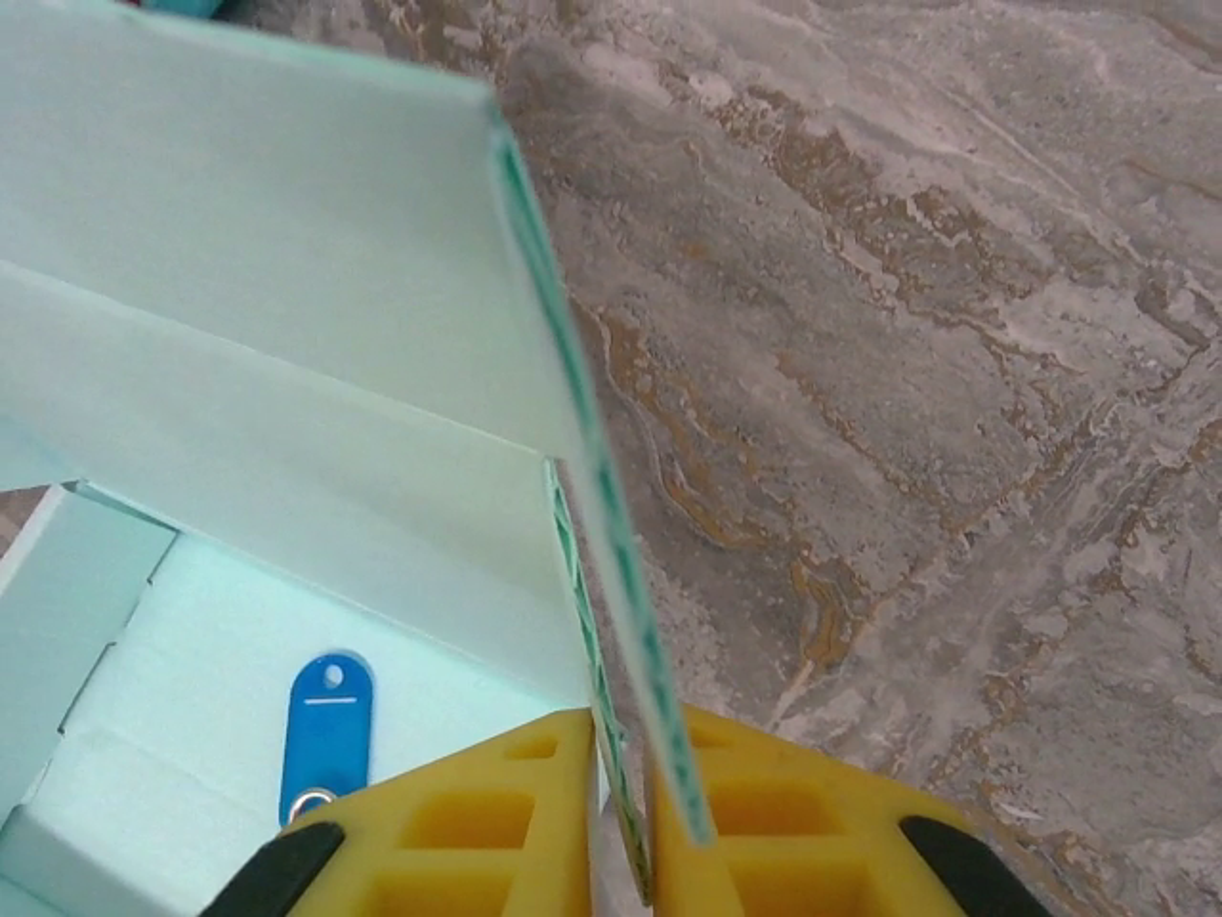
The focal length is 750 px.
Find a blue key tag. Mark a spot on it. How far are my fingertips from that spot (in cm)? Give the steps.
Where the fingertips would meet: pixel (621, 741), depth ≈ 9.3 cm
Blue key tag: pixel (329, 730), depth ≈ 19.8 cm
Ahead = object depth − fingertip depth = 19.8 − 9.3 = 10.5 cm
Right of the fingertips ≈ -7.7 cm
Down from the fingertips ≈ 3.7 cm
Straight-line distance = √(ahead² + right² + down²) = √(10.5² + (-7.7)² + 3.7²) = 13.5 cm
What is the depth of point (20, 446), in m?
0.171
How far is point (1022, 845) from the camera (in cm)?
19.0
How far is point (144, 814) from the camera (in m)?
0.197
